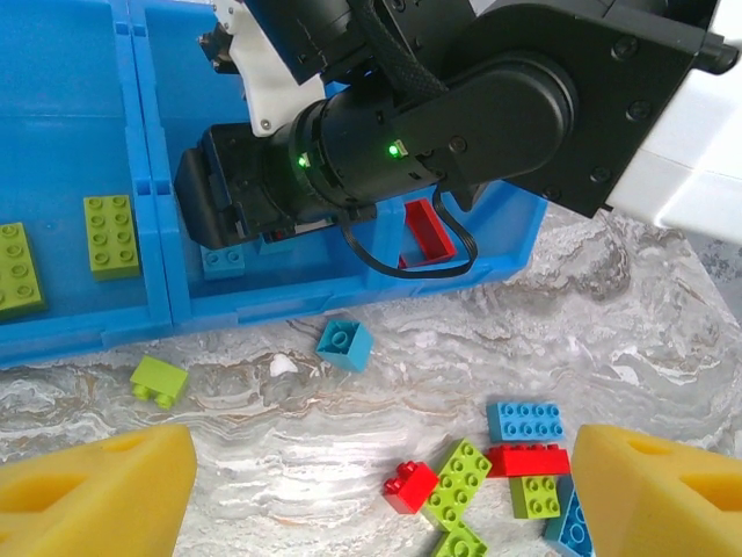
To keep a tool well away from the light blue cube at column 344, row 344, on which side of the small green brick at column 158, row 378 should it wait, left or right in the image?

left

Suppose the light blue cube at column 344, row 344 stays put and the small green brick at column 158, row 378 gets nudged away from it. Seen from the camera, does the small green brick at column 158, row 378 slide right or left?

left

